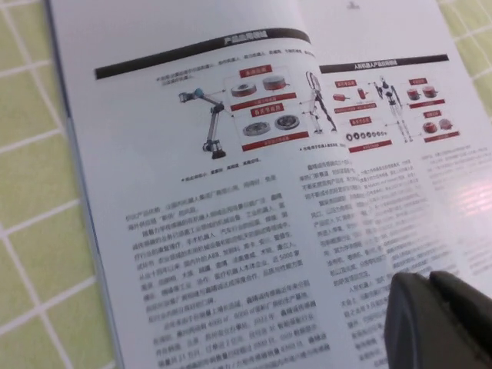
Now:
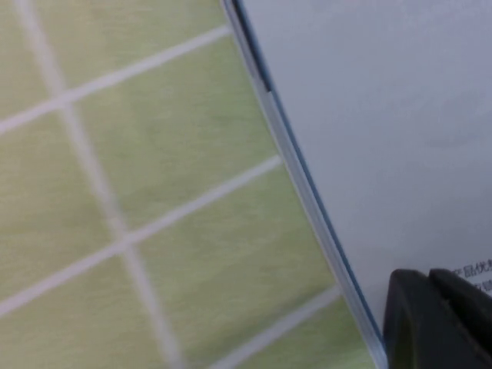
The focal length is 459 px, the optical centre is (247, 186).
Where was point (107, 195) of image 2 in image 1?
[90, 179]
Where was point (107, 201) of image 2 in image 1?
[90, 182]
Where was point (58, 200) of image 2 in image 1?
[68, 179]
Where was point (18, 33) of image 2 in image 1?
[52, 105]
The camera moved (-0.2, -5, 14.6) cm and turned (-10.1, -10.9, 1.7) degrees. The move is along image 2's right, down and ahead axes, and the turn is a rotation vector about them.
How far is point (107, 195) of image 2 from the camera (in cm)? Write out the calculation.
Match in image 1: (90, 179)
Lens distortion: small
With the camera's turn undone = (90, 179) rotated by (10.1, 10.9, -1.7) degrees = (180, 102)
Shift in y = 102 - 195 = -93 px
Pixels from centre = 102 - 186 = -84 px
Depth = (focal length * move down - pixels from centre * move ahead) / shift = (459 * (-5) - (-84) * 14.6) / (-93) = (-2295 - (-1226.4)) / (-93) = -1068.6 / (-93) = 11.5 cm
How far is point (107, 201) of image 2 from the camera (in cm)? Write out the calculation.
Match in image 1: (90, 182)
Lens distortion: small
With the camera's turn undone = (90, 182) rotated by (10.1, 10.9, -1.7) degrees = (180, 105)
Shift in y = 105 - 201 = -96 px
Pixels from centre = 105 - 186 = -81 px
Depth = (focal length * move down - pixels from centre * move ahead) / shift = (459 * (-5) - (-81) * 14.6) / (-96) = (-2295 - (-1182.6)) / (-96) = -1112.4 / (-96) = 11.6 cm
